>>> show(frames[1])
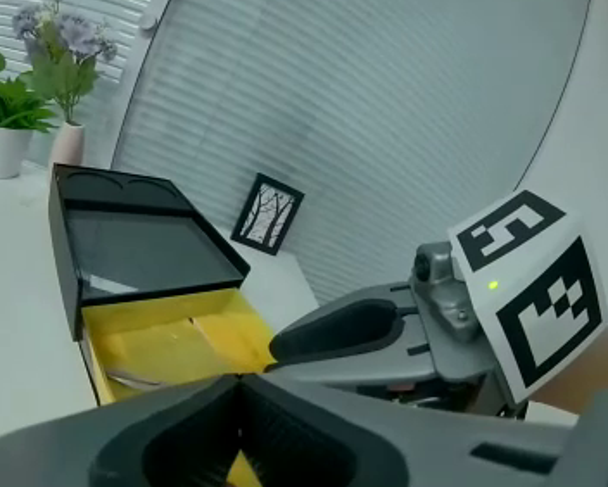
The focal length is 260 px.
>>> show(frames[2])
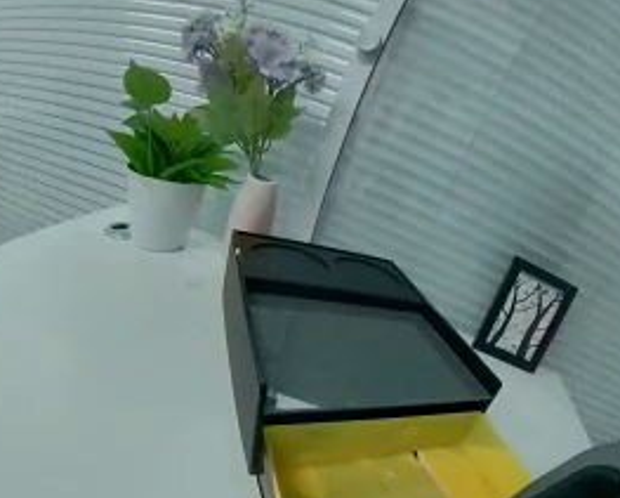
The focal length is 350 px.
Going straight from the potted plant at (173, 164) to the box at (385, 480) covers 17.9 inches.
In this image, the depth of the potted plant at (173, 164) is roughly 19.9 inches.
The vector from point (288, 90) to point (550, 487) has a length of 18.3 inches.
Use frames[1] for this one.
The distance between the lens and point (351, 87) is 20.4 inches.
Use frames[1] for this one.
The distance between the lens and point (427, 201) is 28.2 inches.
